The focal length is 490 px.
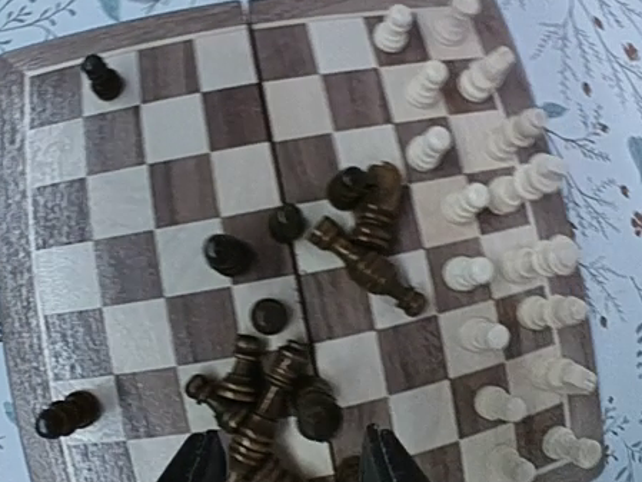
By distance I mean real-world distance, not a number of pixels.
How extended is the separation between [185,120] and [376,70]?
0.097m

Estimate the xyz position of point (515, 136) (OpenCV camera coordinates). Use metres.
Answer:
(0.089, -0.046, 0.207)

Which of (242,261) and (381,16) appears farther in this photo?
(381,16)

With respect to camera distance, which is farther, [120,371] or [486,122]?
[486,122]

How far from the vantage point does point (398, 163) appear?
224mm

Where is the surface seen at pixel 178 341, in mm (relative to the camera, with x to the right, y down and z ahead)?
(-61, 44, 202)

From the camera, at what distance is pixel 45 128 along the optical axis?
20.7 centimetres

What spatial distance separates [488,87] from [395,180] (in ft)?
0.224

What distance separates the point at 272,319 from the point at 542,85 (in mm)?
214

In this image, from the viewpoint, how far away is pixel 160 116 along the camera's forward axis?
0.702ft

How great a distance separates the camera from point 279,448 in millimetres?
200

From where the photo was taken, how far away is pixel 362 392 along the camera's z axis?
0.208m

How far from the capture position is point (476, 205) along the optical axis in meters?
0.200

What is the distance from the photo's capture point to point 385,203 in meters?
0.204

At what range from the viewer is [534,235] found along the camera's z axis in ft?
0.750

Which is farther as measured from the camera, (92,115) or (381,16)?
(381,16)

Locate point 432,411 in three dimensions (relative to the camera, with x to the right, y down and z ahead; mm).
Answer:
(51, 78, 210)

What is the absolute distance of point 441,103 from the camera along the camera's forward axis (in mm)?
232

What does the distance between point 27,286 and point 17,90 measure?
0.101 m

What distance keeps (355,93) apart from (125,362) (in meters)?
0.164

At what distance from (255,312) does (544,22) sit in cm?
25.9
